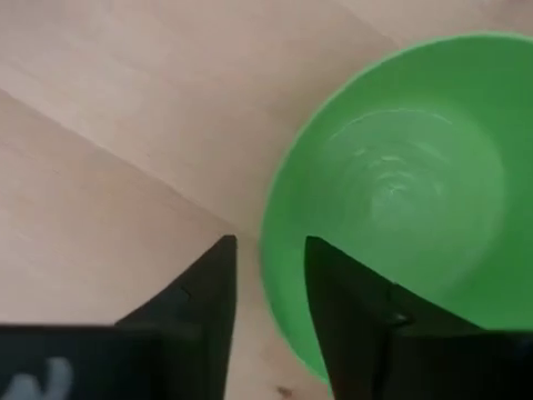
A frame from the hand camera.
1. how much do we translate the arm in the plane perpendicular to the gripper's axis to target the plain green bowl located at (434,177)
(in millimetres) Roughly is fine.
Move 68 millimetres to the right and 14 millimetres up to align with the plain green bowl located at (434,177).
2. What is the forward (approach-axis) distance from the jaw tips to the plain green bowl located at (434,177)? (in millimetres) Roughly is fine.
42 millimetres.
